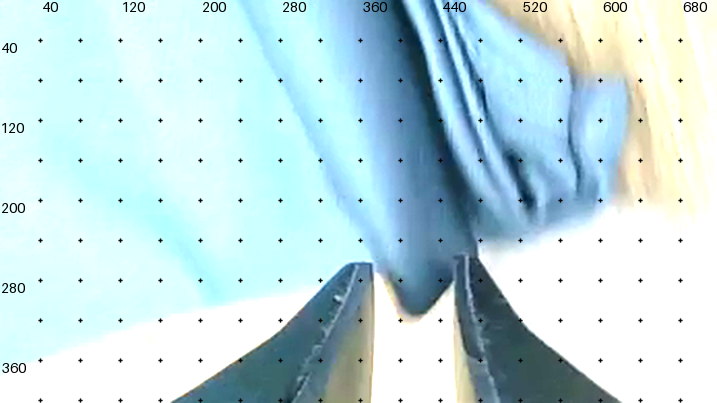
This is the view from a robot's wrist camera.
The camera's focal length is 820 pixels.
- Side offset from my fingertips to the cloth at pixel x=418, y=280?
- Relative to the jaws, the side-to-side position of the cloth at pixel x=418, y=280 is 1 millimetre to the right.
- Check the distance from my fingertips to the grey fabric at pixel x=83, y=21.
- From the end effector fingertips to the grey fabric at pixel x=83, y=21 it is 93 millimetres.
